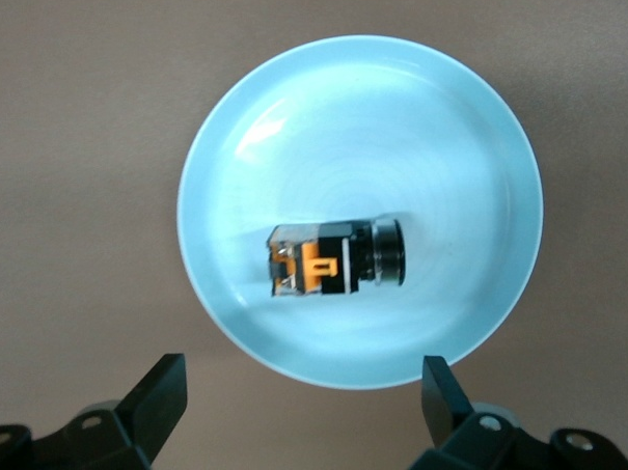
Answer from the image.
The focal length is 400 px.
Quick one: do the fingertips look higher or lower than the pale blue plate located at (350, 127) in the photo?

Lower.

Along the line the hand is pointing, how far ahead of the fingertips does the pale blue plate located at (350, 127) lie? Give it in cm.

About 5.4 cm.

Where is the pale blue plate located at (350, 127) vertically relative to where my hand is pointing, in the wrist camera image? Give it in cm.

Up 10.9 cm.

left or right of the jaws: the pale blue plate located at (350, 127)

Right.

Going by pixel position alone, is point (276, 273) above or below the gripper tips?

Above.

